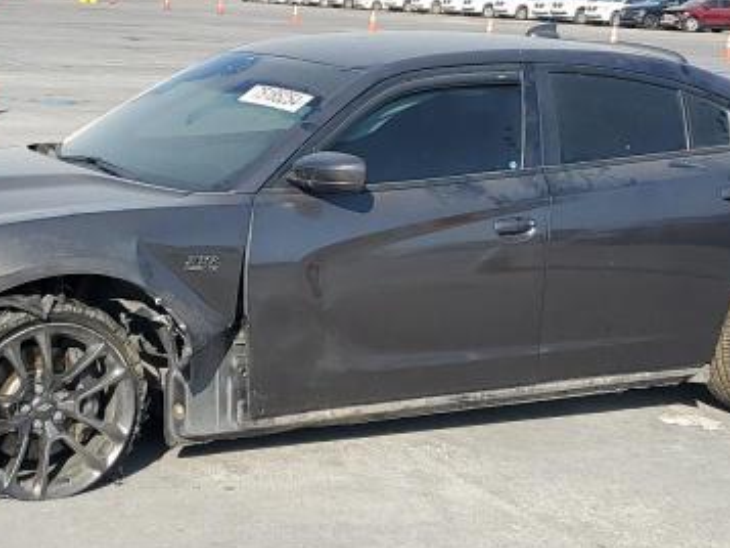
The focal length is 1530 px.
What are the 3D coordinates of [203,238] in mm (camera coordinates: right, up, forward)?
(-548, 121, 5180)

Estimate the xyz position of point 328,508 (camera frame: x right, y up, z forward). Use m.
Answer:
(-0.12, -0.79, 5.19)

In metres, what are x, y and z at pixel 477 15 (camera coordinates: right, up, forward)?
(4.95, 11.39, 67.56)

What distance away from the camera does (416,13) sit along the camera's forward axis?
69.9m

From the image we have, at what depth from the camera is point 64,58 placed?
2679cm

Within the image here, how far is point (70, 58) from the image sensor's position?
1059 inches

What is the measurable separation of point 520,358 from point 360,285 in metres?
0.79

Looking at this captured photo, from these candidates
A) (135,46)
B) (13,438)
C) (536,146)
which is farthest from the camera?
(135,46)

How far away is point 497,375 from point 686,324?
93 centimetres

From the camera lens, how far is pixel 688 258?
20.3ft

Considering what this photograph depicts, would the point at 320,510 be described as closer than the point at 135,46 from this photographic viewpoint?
Yes

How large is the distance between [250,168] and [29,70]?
18.9 meters

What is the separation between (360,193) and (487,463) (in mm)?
1137

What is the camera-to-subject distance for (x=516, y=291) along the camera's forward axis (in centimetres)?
577

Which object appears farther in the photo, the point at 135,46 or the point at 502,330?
the point at 135,46

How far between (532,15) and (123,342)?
61603mm

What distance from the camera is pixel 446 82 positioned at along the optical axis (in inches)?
230

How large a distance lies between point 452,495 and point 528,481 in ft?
1.17

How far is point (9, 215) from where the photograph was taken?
16.5 feet

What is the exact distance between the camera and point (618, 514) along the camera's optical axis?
5.33m

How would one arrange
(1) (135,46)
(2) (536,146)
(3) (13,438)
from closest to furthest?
(3) (13,438) → (2) (536,146) → (1) (135,46)

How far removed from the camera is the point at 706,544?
16.7ft

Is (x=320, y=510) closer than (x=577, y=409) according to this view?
Yes
